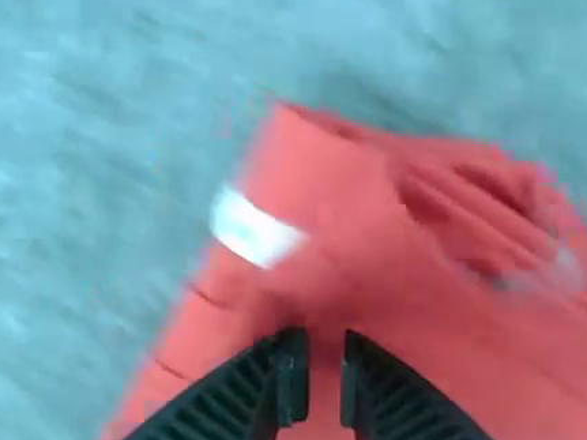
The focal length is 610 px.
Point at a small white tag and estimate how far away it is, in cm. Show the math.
Pixel: (248, 230)
Opposite edges: (213, 207), (287, 254)
Apparent size = √((287 - 213)² + (254 - 207)²) = 88 px
Real size ≈ 1.9 cm
Depth = focal length · real size / apparent size = 610 · 1.9 / 88 = 13.2 cm
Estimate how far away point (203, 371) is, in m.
0.134
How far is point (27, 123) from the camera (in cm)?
12.1
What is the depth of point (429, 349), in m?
0.142
